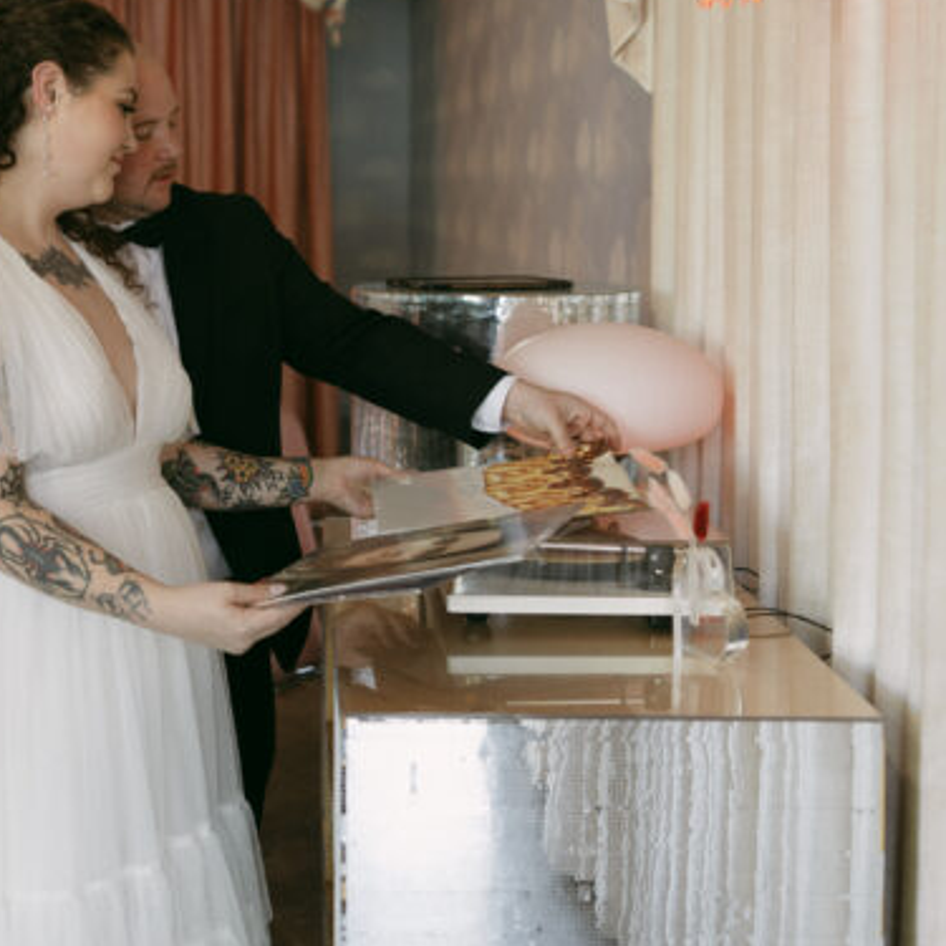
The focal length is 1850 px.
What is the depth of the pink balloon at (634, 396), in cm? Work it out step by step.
Opposite edges: (545, 325), (708, 439)
Real size ≈ 26.9 cm
Size in the image = √((708 - 545)² + (439 - 325)²) = 199 px
Depth = focal length · real size / size in the image = 1850 · 26.9 / 199 = 250.1 cm
